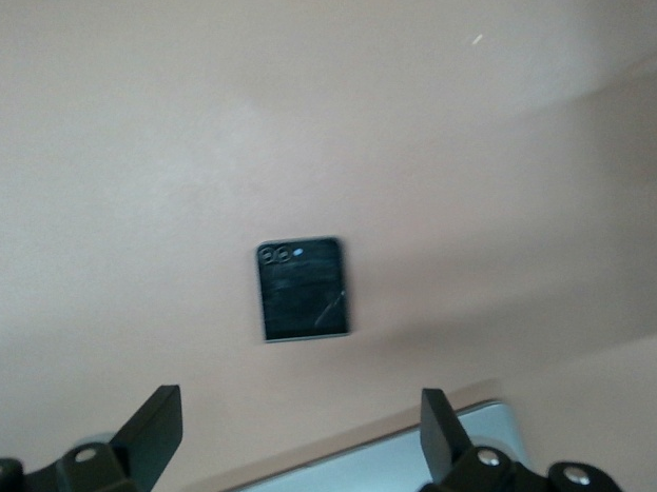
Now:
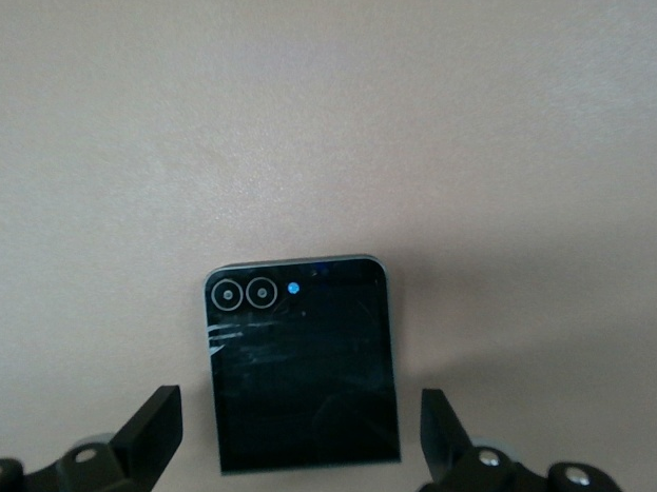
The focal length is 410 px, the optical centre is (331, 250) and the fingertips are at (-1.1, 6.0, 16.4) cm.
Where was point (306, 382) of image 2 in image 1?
[305, 298]
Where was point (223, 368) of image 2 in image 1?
[265, 290]
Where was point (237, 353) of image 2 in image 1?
[271, 283]
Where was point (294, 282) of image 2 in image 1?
[298, 249]
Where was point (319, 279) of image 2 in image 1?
[309, 248]
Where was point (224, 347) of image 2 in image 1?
[265, 280]
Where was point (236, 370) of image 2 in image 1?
[271, 291]
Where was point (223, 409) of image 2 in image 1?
[266, 310]
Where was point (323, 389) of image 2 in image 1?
[313, 300]
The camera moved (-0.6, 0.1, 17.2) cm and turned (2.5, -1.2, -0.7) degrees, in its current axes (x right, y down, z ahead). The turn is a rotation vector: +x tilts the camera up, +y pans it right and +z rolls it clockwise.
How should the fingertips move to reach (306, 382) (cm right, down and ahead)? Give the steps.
Match in image 1: (305, 298)
Lens distortion: small
With the camera's turn undone = (305, 298) rotated by (-2.5, 1.2, 0.7) degrees = (313, 316)
Shift in y = 316 - 382 = -66 px
Pixels from centre = 316 - 250 = 66 px
Depth = (focal length * move down - pixels from centre * move ahead) / shift = (410 * 0.1 - 66 * 17.2) / (-66) = (41 - 1135.2) / (-66) = -1094.2 / (-66) = 16.6 cm
Right of the camera = (x - centre x) * depth / focal length = (306 - 331) * 16.6 / 410 = -1.0 cm
Down from the camera = (y - centre y) * depth / focal length = (382 - 250) * 16.6 / 410 = 5.3 cm
From the fingertips = (right, down, depth) - fingertips = (-1.0, 5.3, 16.6) - (-1.1, 6.0, 16.4) = (0.1, -0.7, 0.2) cm
Between the fingers? yes
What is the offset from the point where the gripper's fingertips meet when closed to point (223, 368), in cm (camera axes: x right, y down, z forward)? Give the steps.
Match in image 1: (265, 290)
Lens distortion: small
With the camera's turn undone = (265, 290) rotated by (-2.5, 1.2, 0.7) degrees = (273, 307)
Shift in y = 307 - 368 = -61 px
Pixels from centre = 307 - 250 = 57 px
Depth = (focal length * move down - pixels from centre * move ahead) / shift = (410 * 0.1 - 57 * 17.2) / (-61) = (41 - 980.4) / (-61) = -939.4 / (-61) = 15.4 cm
Right of the camera = (x - centre x) * depth / focal length = (223 - 331) * 15.4 / 410 = -4.1 cm
Down from the camera = (y - centre y) * depth / focal length = (368 - 250) * 15.4 / 410 = 4.4 cm
From the fingertips = (right, down, depth) - fingertips = (-4.1, 4.4, 15.4) - (-1.1, 6.0, 16.4) = (-3.0, -1.6, -1.0) cm
Between the fingers? maybe
